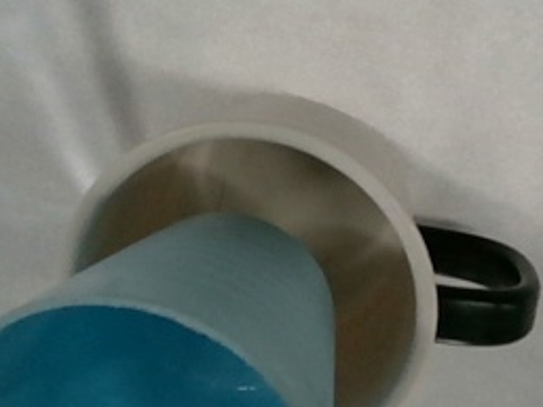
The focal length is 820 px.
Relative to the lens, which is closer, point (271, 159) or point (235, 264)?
point (235, 264)

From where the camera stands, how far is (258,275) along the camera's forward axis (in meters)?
0.186

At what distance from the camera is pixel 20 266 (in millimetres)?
304

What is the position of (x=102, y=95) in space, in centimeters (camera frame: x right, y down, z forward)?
(-5.6, -3.7, 28.5)

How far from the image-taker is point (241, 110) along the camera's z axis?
0.915 ft

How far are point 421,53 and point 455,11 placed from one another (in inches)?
0.69

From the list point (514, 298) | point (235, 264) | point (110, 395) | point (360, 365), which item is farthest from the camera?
point (360, 365)

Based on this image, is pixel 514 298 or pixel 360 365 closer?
pixel 514 298

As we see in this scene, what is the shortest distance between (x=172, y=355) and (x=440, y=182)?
0.106 m

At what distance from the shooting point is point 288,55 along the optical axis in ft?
0.897

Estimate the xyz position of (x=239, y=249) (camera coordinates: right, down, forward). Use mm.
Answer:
(-7, 11, 200)

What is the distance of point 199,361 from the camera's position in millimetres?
237

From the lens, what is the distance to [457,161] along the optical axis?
0.896 feet

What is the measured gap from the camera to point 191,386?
0.234 m

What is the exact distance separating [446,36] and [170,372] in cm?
13.7

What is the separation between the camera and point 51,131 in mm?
291

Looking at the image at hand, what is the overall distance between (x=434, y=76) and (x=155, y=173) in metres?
0.101

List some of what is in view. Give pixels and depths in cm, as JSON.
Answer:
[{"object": "blue cup", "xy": [123, 401], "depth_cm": 21.8}]
